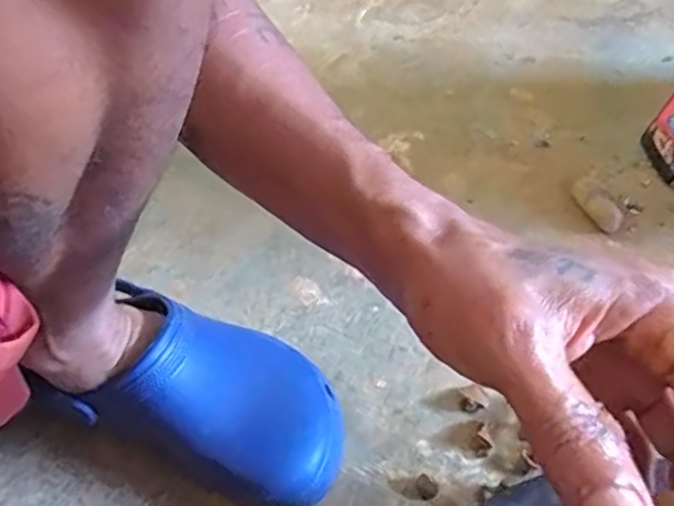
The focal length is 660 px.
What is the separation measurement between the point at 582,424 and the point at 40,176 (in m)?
0.19

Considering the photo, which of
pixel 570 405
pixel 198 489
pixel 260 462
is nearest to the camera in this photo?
pixel 570 405

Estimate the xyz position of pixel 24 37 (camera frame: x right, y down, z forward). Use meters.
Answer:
(-0.088, -0.061, 0.184)

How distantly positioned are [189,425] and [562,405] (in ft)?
0.99

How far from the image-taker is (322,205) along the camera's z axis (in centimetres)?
27.8

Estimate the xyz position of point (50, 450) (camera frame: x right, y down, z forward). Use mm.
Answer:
(-210, 144, 499)

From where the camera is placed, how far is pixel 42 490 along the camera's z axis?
1.573 ft

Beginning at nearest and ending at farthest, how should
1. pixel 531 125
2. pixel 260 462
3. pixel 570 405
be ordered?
pixel 570 405, pixel 260 462, pixel 531 125

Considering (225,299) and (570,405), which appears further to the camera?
(225,299)

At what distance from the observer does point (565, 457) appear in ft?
0.60

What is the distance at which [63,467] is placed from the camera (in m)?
0.49

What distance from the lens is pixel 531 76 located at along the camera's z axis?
0.75 m

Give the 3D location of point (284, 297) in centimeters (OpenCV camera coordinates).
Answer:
(-4.5, 3.8, 57.3)

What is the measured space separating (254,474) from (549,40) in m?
0.63

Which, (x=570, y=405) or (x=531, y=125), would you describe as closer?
(x=570, y=405)

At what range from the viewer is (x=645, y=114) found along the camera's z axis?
679 millimetres

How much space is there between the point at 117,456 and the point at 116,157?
30.5cm

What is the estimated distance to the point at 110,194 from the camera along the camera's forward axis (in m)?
0.29

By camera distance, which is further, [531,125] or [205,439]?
[531,125]

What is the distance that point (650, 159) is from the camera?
63.0 cm

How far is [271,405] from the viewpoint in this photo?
450mm

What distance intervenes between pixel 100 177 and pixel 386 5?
70.7 centimetres

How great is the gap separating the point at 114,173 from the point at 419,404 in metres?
0.31
